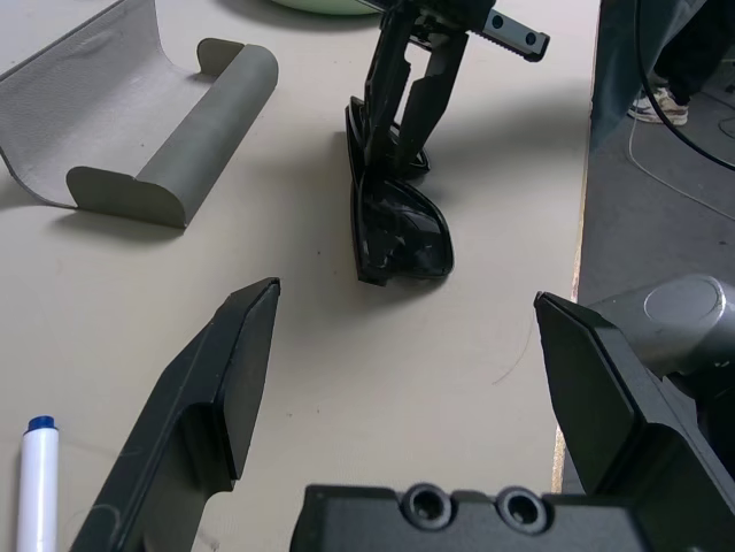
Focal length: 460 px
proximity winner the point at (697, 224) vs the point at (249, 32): The point at (249, 32)
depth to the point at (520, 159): 11.9 inches
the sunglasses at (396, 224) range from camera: 9.2 inches
